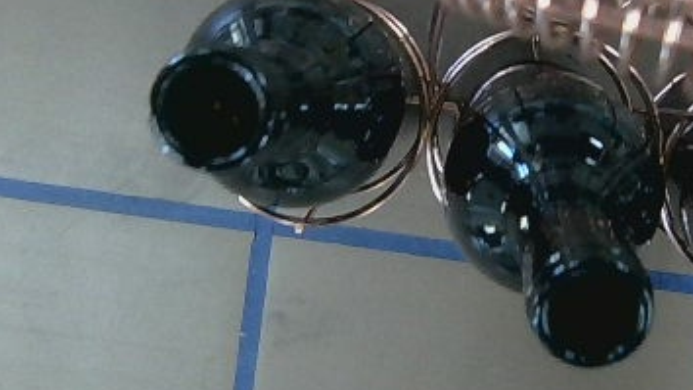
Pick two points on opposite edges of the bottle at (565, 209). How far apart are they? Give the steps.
Physical size ≈ 6.5 cm
Edge pixels: (490, 276), (647, 139)
Size in pixels = √((647 − 490)² + (276 − 139)²) = 208 px
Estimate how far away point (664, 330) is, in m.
0.461
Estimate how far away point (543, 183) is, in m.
0.250
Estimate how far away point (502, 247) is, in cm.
27.3
